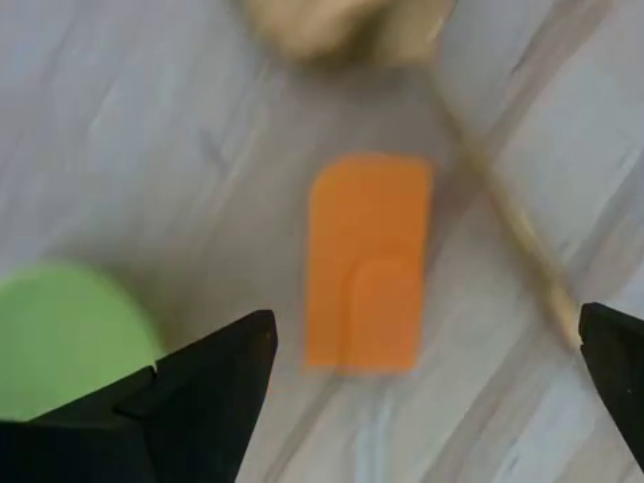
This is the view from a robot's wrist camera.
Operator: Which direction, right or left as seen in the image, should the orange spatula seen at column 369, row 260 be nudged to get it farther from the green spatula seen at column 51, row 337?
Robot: Right.
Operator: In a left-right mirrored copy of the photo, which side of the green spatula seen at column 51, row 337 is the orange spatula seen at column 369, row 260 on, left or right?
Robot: Left.
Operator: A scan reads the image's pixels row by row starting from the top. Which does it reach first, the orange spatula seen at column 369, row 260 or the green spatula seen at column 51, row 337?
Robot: The orange spatula.
